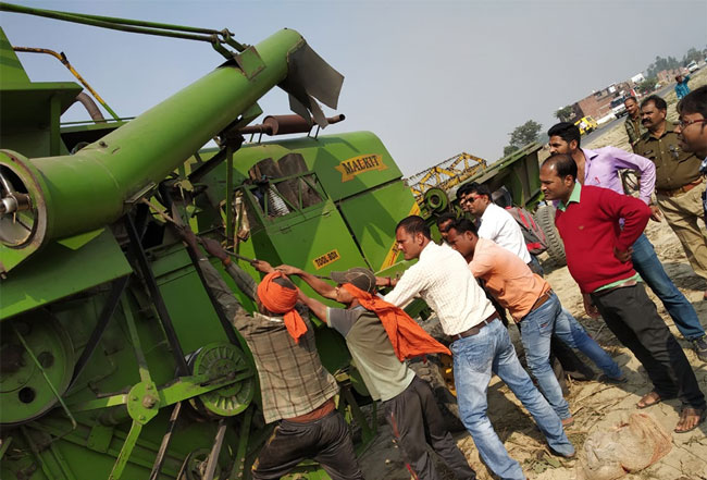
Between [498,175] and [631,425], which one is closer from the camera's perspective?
[631,425]

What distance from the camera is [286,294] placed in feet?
10.4

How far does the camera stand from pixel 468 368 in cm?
348

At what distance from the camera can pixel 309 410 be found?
328 cm

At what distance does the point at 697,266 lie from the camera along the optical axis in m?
5.21

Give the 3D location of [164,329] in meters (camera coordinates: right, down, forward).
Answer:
(-1.37, 0.65, 3.46)

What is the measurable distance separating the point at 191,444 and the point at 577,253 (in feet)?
10.6

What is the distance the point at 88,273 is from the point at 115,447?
1.34 m

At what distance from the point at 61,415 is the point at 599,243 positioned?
3790 mm

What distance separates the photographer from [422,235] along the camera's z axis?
356 centimetres

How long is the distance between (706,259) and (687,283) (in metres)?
0.63

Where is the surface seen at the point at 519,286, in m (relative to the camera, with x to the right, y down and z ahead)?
(1.33, 0.38, 3.83)

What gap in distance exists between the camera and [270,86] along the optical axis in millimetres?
4262

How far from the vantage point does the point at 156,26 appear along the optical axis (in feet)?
11.4

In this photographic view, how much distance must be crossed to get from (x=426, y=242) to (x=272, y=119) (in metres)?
2.52

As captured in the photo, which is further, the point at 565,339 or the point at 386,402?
the point at 565,339

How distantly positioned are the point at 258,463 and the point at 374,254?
8.30ft

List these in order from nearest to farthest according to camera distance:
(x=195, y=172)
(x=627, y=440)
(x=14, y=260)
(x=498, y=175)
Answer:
(x=14, y=260) < (x=627, y=440) < (x=195, y=172) < (x=498, y=175)

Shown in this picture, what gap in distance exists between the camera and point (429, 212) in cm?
665

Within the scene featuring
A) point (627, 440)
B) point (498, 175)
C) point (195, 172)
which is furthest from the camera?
point (498, 175)

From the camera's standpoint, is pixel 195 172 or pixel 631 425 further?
pixel 195 172

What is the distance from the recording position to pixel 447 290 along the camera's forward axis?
348 centimetres

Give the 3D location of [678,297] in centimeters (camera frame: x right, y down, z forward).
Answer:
(282, 50, 414)
